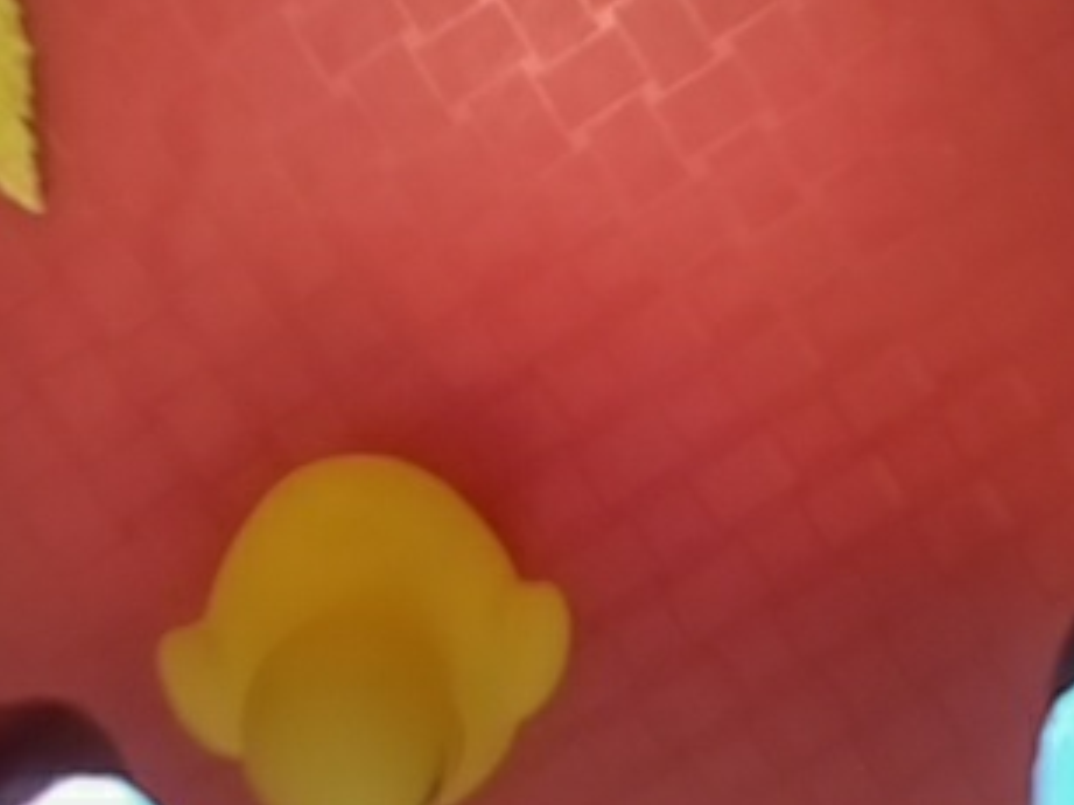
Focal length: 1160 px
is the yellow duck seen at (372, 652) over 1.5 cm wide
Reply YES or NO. YES.
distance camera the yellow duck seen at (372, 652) 0.093 m.
